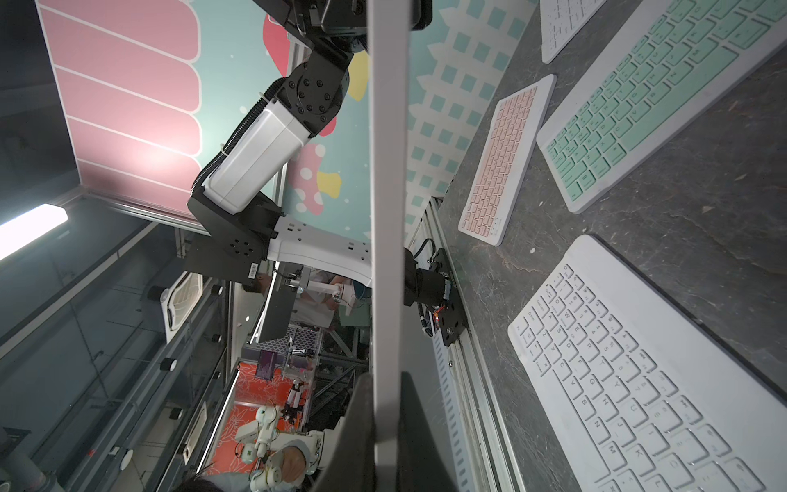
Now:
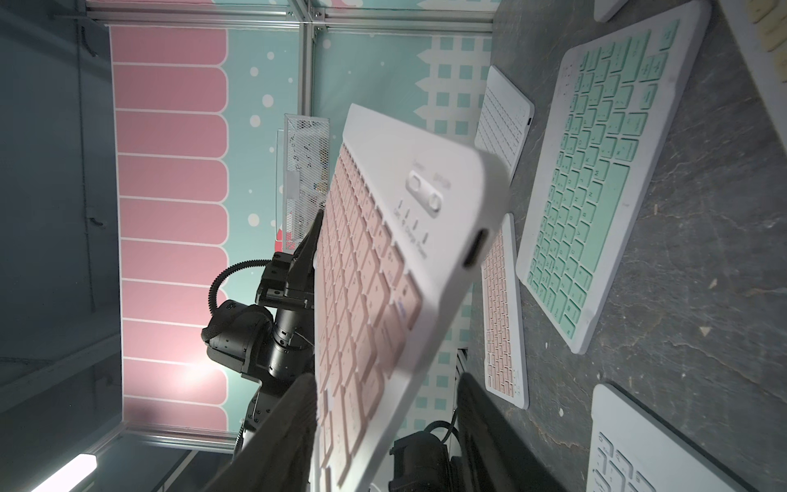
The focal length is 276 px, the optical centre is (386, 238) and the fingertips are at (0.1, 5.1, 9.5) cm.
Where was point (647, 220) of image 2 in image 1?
[716, 114]
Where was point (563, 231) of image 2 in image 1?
[616, 107]
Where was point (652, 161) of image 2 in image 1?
[766, 56]
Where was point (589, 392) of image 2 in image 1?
[569, 239]
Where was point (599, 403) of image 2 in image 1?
[577, 246]
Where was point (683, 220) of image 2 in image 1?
[753, 121]
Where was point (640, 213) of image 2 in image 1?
[714, 106]
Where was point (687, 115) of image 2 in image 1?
out of view
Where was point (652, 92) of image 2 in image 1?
out of view
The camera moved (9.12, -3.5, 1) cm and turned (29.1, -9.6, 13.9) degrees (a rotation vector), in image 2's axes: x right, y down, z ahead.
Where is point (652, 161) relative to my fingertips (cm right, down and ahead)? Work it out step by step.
Match in image 1: (766, 56)
Lens distortion: small, but non-square pixels can throw off triangulation
Depth ≈ 18.7 cm
Right of the camera ≈ 18.1 cm
Down from the camera ≈ -4.9 cm
From the fingertips = (right, down, depth) - fingertips = (18.1, -4.9, 18.7) - (0.1, 5.1, 9.5) = (18.0, -10.0, 9.2) cm
Is that point where the fingertips would close? no
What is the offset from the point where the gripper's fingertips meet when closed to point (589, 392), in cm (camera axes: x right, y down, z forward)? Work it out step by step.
Match in image 1: (569, 239)
Lens distortion: small
Without the rotation = (569, 239) rotated by (-29.1, 9.6, -13.9) degrees = (683, 336)
Disparity in x = 683 - 589 = 94 px
Pixels from centre = 683 - 386 = 297 px
Depth = (focal length * move right - pixels from centre * move ahead) / disparity = (276 * 9.12 - 297 * 1) / 94 = (2517.12 - 297) / 94 = 2220.12 / 94 = 23.6 cm
Right of the camera ≈ 17.4 cm
Down from the camera ≈ 12.4 cm
From the fingertips = (right, down, depth) - fingertips = (17.4, 12.4, 23.6) - (0.1, 5.1, 9.5) = (17.3, 7.3, 14.1) cm
Is that point where the fingertips would close? no
